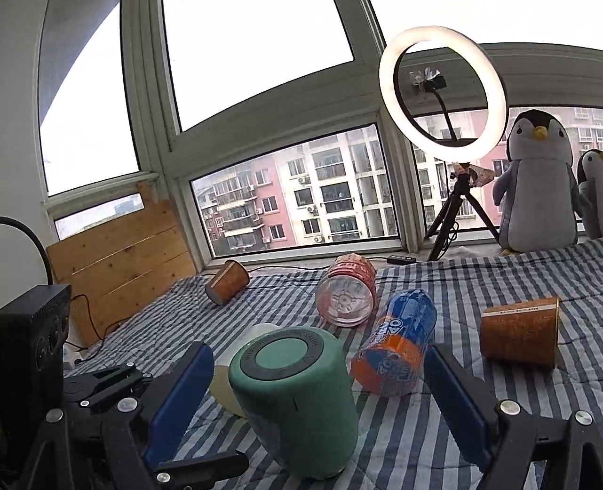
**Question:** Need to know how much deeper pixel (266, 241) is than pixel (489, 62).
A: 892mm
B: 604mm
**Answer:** B

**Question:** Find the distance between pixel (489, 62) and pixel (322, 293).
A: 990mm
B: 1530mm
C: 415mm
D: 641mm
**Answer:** C

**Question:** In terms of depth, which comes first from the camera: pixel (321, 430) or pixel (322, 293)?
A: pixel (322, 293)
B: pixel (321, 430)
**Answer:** B

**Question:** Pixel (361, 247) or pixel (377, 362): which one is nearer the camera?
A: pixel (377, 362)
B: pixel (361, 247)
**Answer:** A

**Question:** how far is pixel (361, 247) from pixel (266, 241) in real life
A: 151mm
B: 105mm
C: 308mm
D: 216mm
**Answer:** C

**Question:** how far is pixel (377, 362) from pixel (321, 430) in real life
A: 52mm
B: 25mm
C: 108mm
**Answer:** C

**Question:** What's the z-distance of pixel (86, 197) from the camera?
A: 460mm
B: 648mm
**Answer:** B

